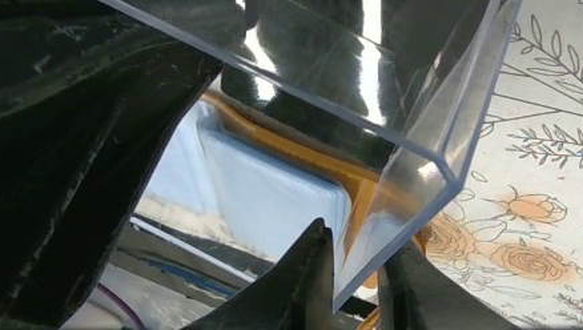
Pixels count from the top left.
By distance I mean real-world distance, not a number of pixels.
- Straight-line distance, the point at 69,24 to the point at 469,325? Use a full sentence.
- The segment joining the point at 69,24 and the point at 469,325 has a length of 3.1 in.
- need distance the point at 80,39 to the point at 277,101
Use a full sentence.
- The actual distance between the point at 80,39 and the point at 277,101 is close to 4.1 in.
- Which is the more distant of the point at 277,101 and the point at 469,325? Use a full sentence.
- Measured from the camera, the farther of the point at 277,101 and the point at 469,325 is the point at 277,101.
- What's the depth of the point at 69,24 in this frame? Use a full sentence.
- The point at 69,24 appears at a camera distance of 3.9 in.
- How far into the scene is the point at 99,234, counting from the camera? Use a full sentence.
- The range from the camera to the point at 99,234 is 5.0 in.
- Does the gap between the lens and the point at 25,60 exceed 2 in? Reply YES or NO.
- YES
